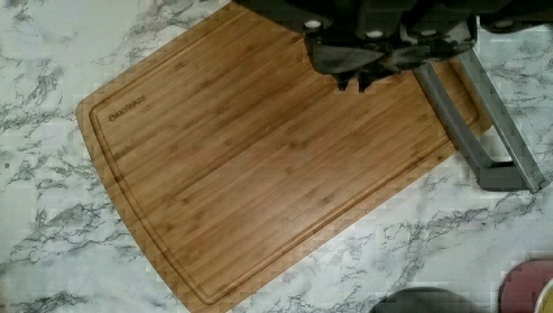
how far away is the board @ column 261, row 170 from the camera in this shot That's 455mm.
How far does the point at column 240, row 294 lie from the point of view of this shot? Depth: 446mm.
Tell me the distance between the board @ column 261, row 170 and the point at column 528, row 59. The distance is about 339mm.
Could you estimate how far the point at column 266, row 278 is from the camera? I'd say 446mm.
please estimate depth for the point at column 284, row 295 Depth: 452mm.
